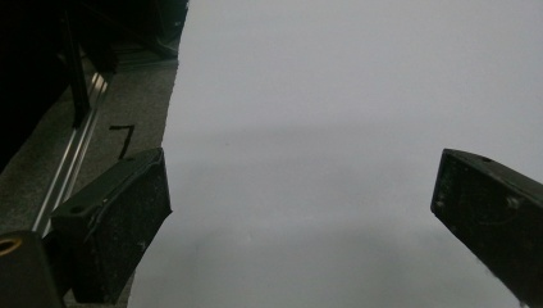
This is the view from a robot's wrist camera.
1. What's the camera depth reading for the surface at x=256, y=86 in m?
That's 0.189 m.
2. Guess how far the surface at x=393, y=131 is from the lens. (in m)
Its depth is about 0.159 m.
3. How far away from the viewer does the surface at x=255, y=231 sit in m?
0.130 m from the camera.
4. Tell me the distance from the viewpoint to the surface at x=192, y=96. (in m)
I'd say 0.187 m.
5. Estimate the distance between the camera and the surface at x=340, y=209. (in m)
Roughly 0.133 m.
